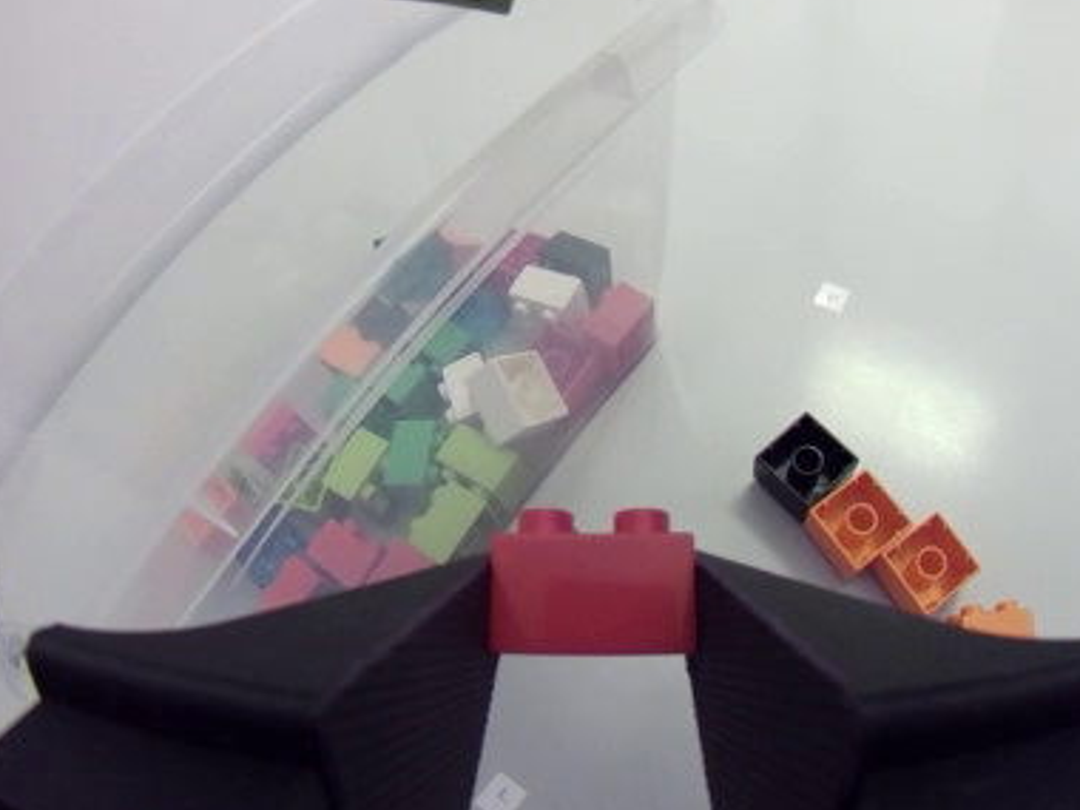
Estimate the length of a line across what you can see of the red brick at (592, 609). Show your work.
True size ~ 1.9 cm
Opposite edges: (592, 532), (592, 655)
Size in pixels = 655 - 532 = 123 px
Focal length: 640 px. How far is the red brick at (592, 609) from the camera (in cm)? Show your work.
Depth = focal length * true size / size in pixels = 640 * 1.9 / 123 = 9.9 cm
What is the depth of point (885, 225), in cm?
33.5
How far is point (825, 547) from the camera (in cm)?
24.2
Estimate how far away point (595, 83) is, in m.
0.149
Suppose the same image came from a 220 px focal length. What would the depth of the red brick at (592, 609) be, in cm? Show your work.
Depth = focal length * true size / size in pixels = 220 * 1.9 / 123 = 3.4 cm
